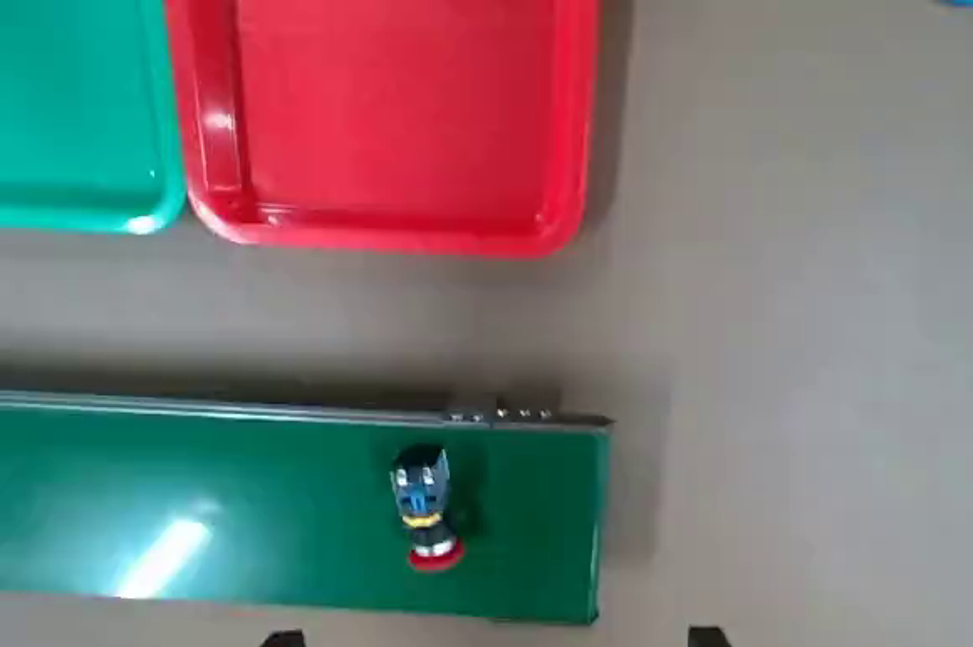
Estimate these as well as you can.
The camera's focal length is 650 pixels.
how far forward along the approach axis is the conveyor at (302, 564) relative to the finger tips
Answer: 31.3 centimeters
The conveyor at (302, 564) — left of the gripper or not?
Answer: yes
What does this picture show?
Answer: A view from above of a small dark figure with a red base on a shiny green belt-like surface, with a red tray and a green tray nearby on a grey surface.
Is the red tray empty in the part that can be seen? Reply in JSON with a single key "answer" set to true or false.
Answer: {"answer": true}
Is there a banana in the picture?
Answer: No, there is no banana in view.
